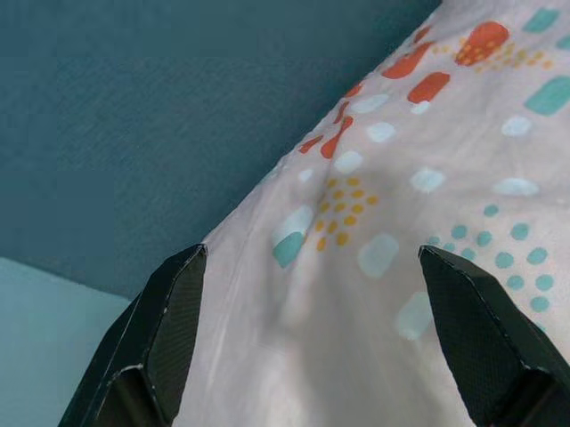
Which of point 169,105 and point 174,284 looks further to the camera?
point 169,105

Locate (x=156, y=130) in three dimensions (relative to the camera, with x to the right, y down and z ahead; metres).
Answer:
(-0.133, -0.082, 0.372)

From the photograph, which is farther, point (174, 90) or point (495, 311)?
point (174, 90)

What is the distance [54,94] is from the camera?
0.309 m

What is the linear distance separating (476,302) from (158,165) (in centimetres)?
36.7

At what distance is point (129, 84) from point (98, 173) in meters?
0.095

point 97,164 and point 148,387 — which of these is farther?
point 97,164

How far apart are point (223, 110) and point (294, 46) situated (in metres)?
0.109

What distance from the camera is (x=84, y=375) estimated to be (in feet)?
0.216

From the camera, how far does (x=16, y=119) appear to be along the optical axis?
0.302m

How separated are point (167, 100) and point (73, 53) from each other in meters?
0.088

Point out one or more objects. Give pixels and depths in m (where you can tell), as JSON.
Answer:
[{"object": "pillow", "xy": [401, 231]}, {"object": "headboard", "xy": [179, 107], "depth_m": 0.373}]

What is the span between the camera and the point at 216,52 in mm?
365

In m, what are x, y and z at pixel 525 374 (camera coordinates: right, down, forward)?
(0.044, 0.030, 0.066)

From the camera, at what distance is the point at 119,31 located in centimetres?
31.1

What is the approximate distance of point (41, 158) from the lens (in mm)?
328

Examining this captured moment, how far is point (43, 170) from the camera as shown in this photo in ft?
1.097

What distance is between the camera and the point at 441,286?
9.9 cm
